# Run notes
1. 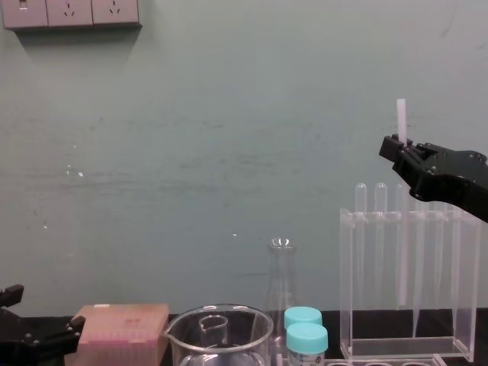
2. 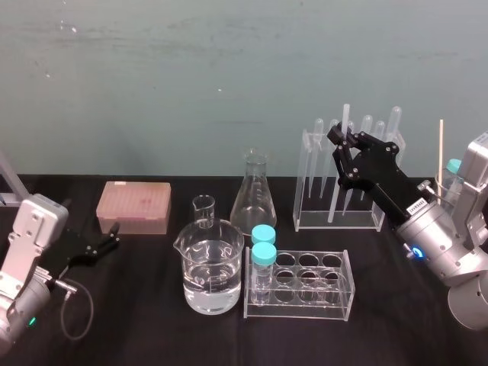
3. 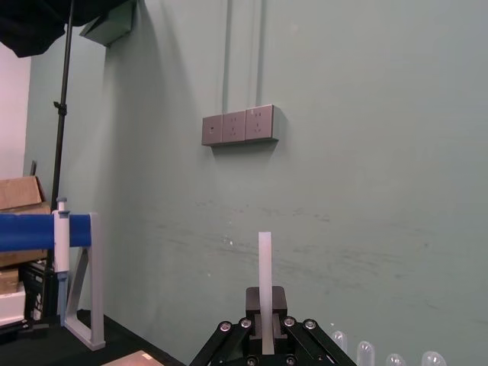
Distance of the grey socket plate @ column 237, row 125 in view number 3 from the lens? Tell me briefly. Depth: 33.4 inches.
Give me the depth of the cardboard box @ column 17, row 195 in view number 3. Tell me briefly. Estimated at 61.1 inches.
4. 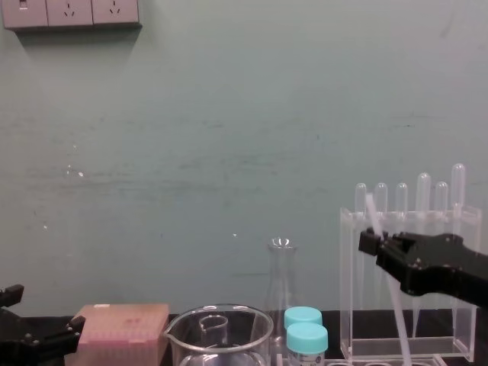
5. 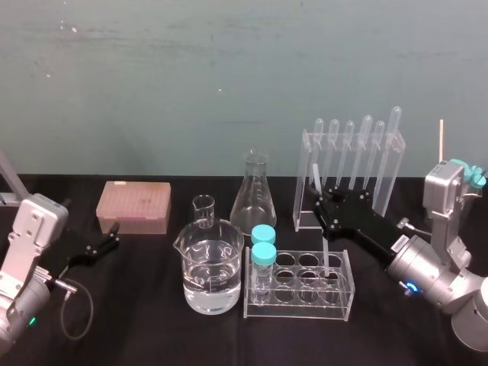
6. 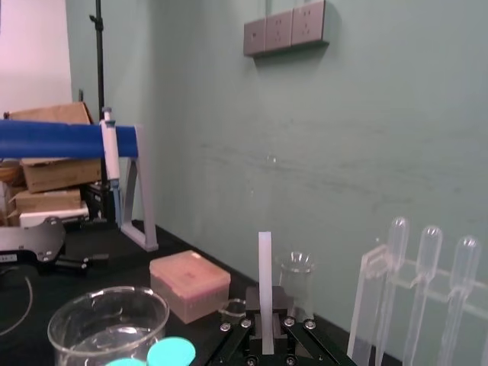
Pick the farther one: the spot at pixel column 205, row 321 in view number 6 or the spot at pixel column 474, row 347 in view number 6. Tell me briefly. Farther: the spot at pixel column 474, row 347 in view number 6
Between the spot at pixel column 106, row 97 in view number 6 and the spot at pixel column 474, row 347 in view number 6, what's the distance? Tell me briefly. It comes to 77.4 inches.
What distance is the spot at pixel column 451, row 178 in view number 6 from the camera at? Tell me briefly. 21.7 inches.
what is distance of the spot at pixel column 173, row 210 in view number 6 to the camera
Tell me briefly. 52.6 inches or so.
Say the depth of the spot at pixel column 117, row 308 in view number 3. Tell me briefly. 50.4 inches, roughly.
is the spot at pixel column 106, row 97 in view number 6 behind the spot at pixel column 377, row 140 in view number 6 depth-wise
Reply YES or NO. YES.
